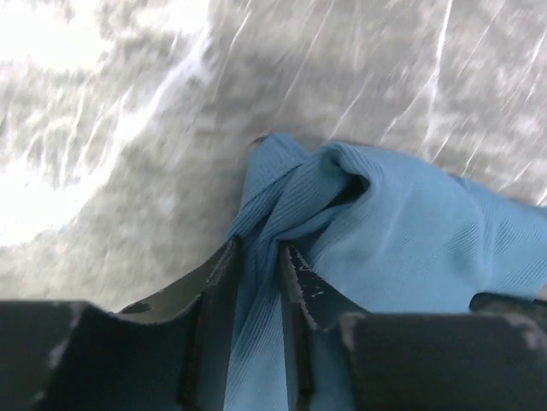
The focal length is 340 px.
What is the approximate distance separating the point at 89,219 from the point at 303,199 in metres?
0.09

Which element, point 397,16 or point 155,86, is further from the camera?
point 397,16

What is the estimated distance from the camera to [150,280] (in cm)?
14.7

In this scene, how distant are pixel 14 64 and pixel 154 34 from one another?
0.04 metres

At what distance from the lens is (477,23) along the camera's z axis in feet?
0.51

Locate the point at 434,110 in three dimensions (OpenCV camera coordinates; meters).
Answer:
(0.081, -0.048, 0.165)

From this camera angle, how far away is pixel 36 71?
0.355 feet

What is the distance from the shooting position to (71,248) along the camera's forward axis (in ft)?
0.43

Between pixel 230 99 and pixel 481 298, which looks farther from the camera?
pixel 481 298

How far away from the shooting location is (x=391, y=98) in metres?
0.15

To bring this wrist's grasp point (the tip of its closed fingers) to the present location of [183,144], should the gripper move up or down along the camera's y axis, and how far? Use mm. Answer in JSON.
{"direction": "up", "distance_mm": 43}

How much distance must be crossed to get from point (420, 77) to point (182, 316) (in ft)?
0.49

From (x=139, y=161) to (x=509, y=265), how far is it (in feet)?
0.72

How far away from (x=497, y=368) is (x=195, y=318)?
0.192 feet

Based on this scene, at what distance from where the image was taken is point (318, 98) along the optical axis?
0.470 feet

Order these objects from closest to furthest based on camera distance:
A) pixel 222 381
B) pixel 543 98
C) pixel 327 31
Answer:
pixel 222 381
pixel 327 31
pixel 543 98

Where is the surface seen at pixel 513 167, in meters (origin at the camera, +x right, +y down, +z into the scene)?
(0.145, -0.024, 0.198)

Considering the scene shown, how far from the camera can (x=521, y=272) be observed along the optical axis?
20.9 cm

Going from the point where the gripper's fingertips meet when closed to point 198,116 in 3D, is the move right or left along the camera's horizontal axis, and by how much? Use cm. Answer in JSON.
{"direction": "left", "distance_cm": 2.3}

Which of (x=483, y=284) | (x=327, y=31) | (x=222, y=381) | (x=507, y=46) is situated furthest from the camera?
(x=483, y=284)

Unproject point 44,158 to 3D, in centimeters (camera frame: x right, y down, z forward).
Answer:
(-8.1, -1.7, 11.8)

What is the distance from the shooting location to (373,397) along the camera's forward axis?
0.096 ft

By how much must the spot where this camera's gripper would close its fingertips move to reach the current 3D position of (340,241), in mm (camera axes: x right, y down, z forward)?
(37, -3, 2)

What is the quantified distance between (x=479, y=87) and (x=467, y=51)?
21mm

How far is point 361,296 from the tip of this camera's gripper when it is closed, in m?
0.07

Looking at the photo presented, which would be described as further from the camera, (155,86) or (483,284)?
(483,284)

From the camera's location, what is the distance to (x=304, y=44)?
134 millimetres
